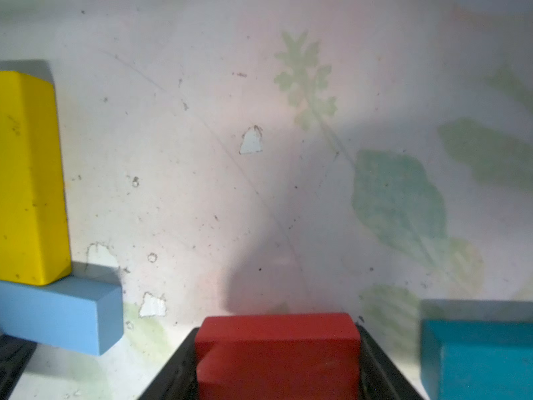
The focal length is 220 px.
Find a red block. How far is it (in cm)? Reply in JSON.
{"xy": [265, 357], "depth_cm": 7.9}
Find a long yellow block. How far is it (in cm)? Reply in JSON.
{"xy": [12, 99], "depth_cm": 9.5}
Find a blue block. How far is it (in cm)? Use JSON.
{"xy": [67, 314], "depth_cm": 10.5}
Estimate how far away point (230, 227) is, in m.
0.103
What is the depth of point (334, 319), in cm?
9.2
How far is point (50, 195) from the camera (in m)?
0.107
